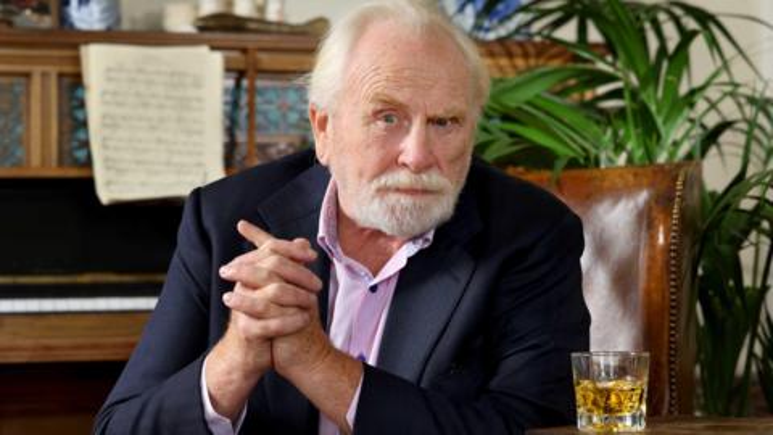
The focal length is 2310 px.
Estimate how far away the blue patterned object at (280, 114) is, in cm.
678.9
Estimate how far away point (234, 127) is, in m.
6.783
